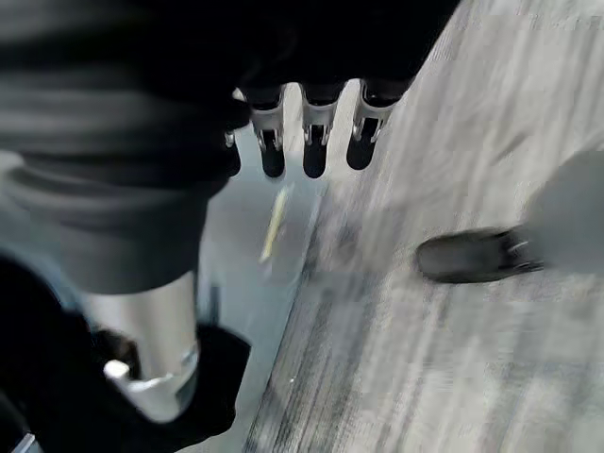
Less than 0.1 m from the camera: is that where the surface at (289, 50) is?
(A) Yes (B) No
A
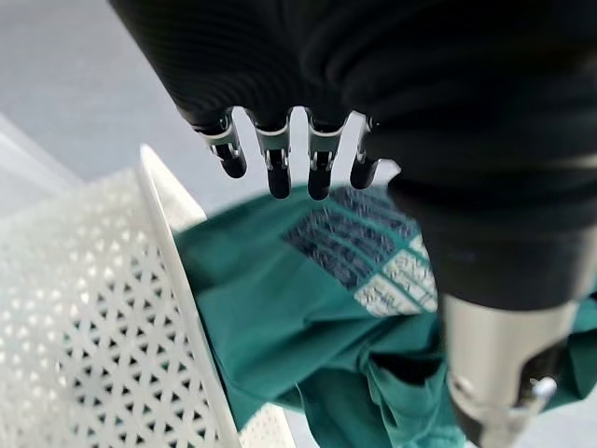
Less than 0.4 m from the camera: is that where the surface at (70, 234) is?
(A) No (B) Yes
B
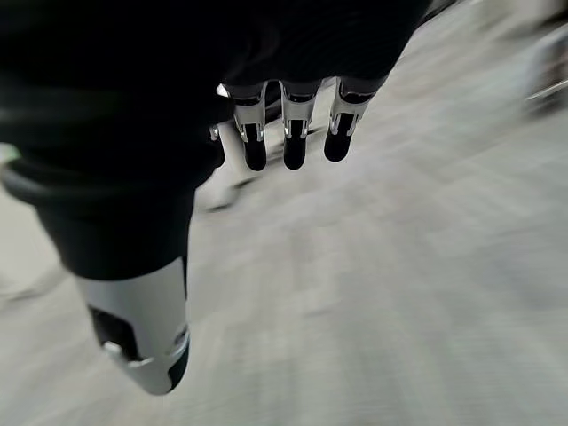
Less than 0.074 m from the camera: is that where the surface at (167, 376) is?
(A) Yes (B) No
B
